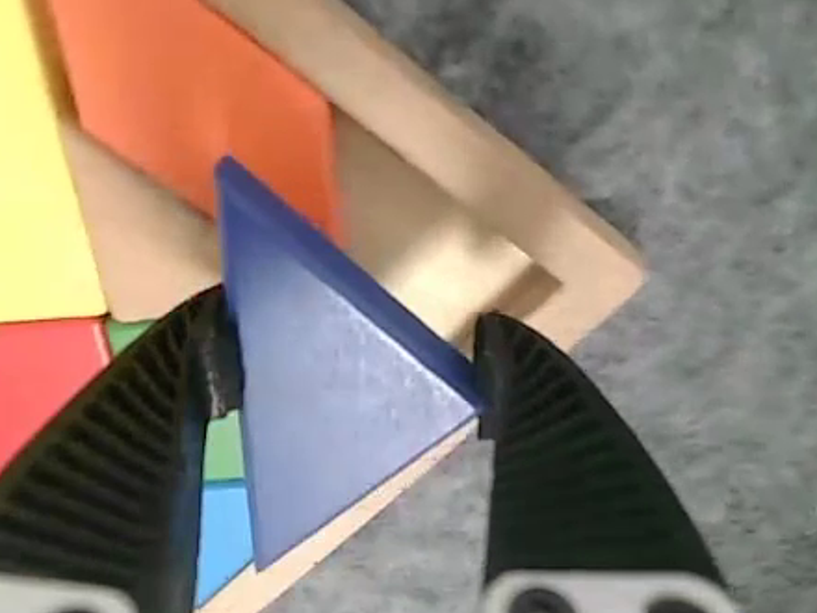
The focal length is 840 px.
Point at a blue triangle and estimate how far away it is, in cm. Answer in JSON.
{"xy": [353, 387], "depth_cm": 12.1}
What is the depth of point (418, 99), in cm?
12.7
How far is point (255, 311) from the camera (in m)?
0.120
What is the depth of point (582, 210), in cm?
14.0
